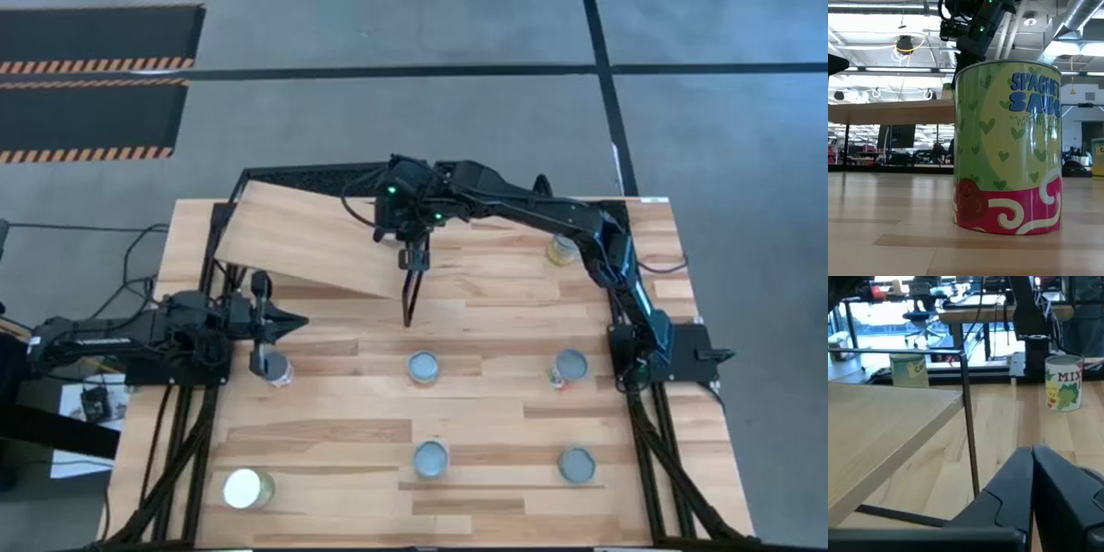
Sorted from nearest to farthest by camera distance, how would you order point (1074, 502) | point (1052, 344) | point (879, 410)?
point (1074, 502) < point (879, 410) < point (1052, 344)

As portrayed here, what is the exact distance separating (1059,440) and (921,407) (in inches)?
11.35

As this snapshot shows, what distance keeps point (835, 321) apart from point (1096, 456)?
422.1 centimetres

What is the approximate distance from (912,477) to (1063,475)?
384 mm

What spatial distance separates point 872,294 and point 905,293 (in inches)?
15.23

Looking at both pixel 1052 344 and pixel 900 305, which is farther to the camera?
pixel 900 305

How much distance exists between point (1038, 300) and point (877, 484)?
0.55m

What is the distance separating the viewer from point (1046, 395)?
0.66 meters

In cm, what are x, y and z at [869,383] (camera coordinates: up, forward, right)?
(6.7, 78.7, -21.1)

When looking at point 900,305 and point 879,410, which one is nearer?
point 879,410

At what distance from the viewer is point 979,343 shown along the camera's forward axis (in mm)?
3055

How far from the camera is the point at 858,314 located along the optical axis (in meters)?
3.92

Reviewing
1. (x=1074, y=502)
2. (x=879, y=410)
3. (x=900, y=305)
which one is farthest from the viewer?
(x=900, y=305)

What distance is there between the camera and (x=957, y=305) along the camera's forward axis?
6.766ft

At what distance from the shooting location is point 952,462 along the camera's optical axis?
472mm

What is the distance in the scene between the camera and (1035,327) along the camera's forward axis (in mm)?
678

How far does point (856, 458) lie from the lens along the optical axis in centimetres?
20.2

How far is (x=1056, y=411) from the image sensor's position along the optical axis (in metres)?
0.59

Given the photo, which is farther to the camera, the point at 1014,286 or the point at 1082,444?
the point at 1014,286

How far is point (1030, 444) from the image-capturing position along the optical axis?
494 millimetres

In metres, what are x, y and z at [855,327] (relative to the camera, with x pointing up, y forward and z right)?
(0.978, 3.976, -1.228)

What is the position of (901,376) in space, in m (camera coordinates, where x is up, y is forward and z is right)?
(0.069, 0.648, -0.116)

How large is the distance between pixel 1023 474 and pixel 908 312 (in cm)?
384.2
